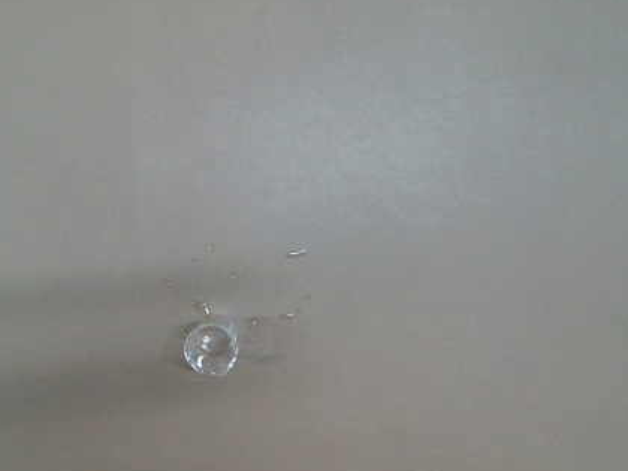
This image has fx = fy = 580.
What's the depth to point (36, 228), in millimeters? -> 574 millimeters
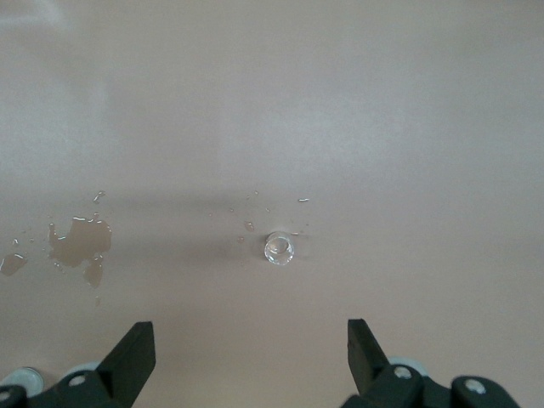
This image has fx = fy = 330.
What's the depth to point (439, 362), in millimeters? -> 673 millimeters
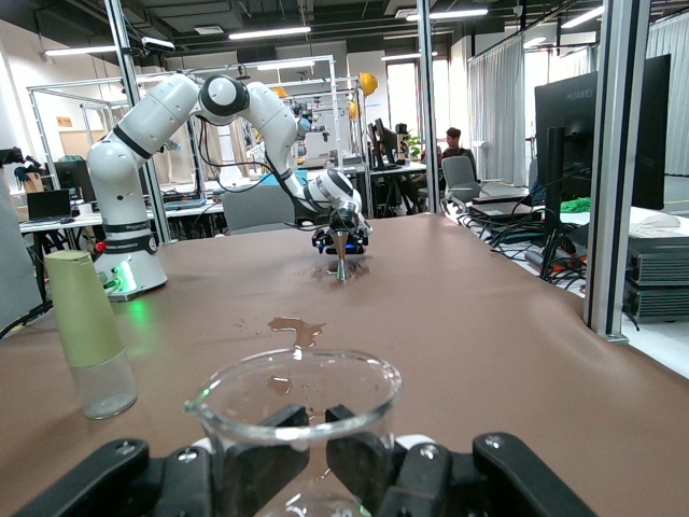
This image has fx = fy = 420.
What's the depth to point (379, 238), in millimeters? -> 1470 millimeters
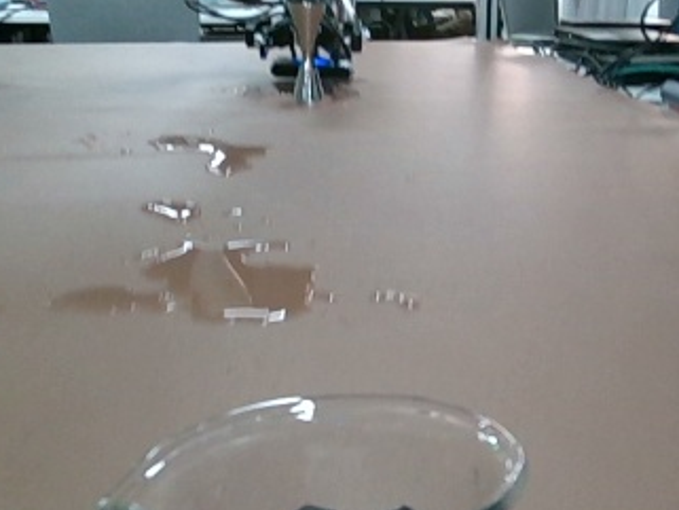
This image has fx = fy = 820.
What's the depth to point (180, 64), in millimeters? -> 1372 millimeters
